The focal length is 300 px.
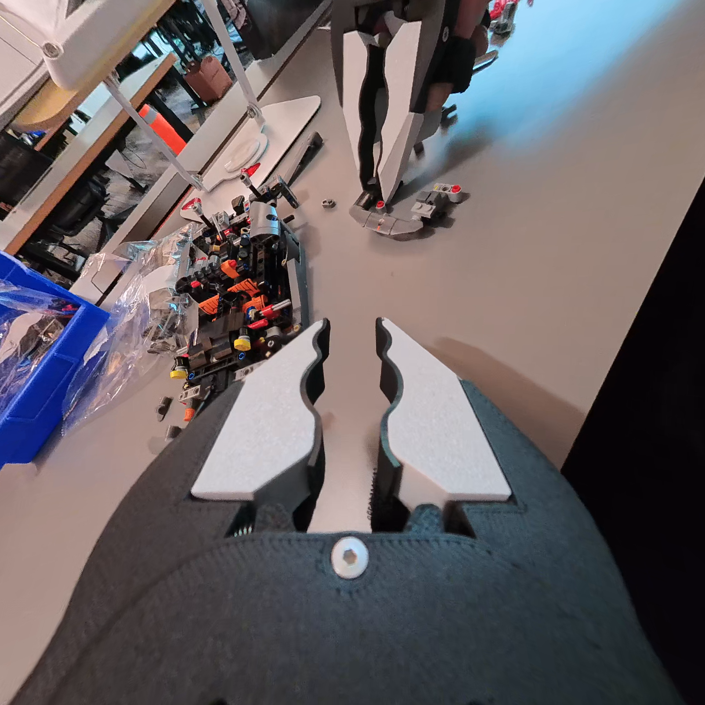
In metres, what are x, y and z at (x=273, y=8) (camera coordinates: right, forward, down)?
(-0.143, 0.537, -0.624)

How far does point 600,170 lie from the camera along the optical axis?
0.584ft

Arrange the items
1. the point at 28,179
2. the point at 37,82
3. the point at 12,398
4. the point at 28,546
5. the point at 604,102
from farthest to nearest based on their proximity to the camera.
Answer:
1. the point at 28,179
2. the point at 12,398
3. the point at 28,546
4. the point at 37,82
5. the point at 604,102

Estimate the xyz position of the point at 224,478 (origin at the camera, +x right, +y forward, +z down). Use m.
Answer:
(-0.028, 0.066, 0.028)

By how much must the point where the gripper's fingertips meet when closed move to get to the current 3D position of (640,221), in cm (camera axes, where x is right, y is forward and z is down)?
(15.2, 0.5, -5.4)

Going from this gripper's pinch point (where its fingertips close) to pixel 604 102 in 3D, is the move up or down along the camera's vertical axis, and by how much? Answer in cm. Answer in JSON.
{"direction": "up", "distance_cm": 15.1}

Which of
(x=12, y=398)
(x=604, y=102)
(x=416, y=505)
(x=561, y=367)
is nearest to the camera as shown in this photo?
(x=416, y=505)

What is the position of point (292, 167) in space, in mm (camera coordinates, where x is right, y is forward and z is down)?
(-68, 334, -209)

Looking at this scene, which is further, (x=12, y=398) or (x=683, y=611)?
(x=12, y=398)

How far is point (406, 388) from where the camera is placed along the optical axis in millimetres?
91

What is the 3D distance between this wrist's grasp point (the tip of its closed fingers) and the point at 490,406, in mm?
84

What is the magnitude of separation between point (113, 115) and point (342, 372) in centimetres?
186.4

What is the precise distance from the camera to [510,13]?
0.893ft

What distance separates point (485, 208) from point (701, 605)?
214 mm

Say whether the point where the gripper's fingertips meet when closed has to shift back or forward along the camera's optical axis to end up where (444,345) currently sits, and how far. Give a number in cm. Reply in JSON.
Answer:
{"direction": "forward", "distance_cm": 2.6}

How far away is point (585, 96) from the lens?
205mm

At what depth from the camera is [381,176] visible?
0.227 m

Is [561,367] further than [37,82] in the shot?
No

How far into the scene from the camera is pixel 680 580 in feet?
0.338

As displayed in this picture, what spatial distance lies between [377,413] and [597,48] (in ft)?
1.020

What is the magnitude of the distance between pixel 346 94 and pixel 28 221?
167.7 cm

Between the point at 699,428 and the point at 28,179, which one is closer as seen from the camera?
the point at 699,428

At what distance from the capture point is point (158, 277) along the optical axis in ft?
1.082

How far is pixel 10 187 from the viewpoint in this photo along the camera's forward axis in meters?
2.139

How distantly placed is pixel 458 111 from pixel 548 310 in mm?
215

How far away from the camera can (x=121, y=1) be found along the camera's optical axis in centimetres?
25.4
